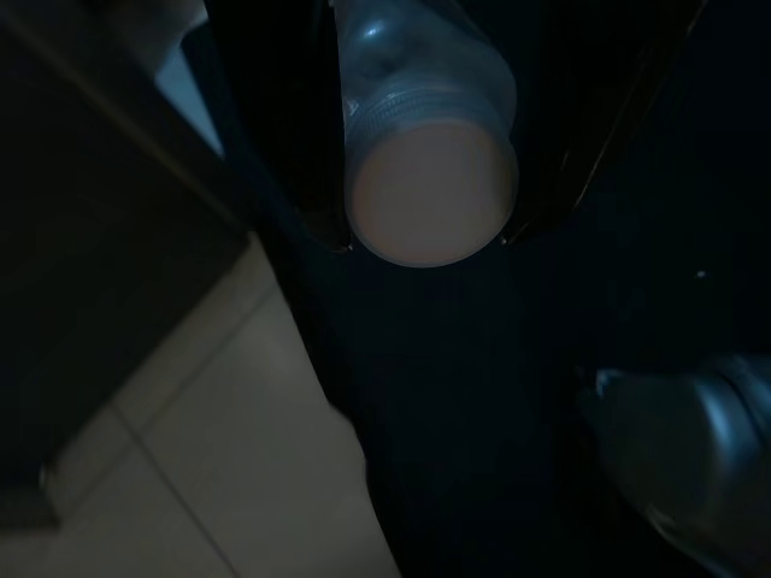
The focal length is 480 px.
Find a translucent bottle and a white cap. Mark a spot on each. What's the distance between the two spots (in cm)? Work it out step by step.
Translucent bottle: pixel (429, 93), depth ≈ 7.4 cm
White cap: pixel (431, 192), depth ≈ 8.3 cm
Gap in the image plane ≈ 1.3 cm
Depth gap = 8.3 − 7.4 = 0.9 cm
Straight-line distance = √(gap in the image plane² + depth gap²) = √(1.3² + 0.9²) = 1.6 cm
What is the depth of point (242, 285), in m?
0.823
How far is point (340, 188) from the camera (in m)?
0.084
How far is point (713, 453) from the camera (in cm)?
23.4
